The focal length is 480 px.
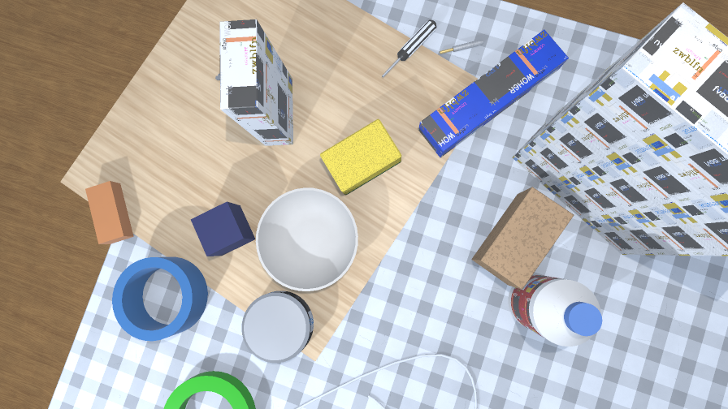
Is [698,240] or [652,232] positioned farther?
[652,232]

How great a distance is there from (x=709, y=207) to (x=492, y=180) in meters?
0.27

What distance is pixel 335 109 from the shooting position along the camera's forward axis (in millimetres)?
638

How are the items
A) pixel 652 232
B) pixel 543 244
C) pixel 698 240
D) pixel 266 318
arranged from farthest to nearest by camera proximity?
1. pixel 266 318
2. pixel 543 244
3. pixel 652 232
4. pixel 698 240

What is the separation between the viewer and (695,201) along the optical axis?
376mm

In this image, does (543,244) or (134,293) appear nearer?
(543,244)

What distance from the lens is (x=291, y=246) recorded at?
2.033ft

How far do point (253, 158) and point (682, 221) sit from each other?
487 mm

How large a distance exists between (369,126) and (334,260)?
0.576 ft

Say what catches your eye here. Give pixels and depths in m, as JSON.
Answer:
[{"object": "screwdriver", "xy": [414, 42], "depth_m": 0.624}, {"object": "box", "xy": [255, 83], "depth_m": 0.474}, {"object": "bottle", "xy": [556, 309], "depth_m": 0.465}]

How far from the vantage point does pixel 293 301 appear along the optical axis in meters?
0.58

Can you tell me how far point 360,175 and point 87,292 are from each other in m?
1.20

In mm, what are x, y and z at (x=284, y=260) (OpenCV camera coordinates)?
(-102, 73, 614)

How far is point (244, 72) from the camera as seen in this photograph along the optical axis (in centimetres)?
47.6

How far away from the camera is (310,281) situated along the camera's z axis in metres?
0.60

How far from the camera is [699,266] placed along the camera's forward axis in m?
0.59

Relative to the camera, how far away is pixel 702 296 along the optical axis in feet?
1.92

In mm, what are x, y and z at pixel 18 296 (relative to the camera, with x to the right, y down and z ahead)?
(-1035, 276, 1427)
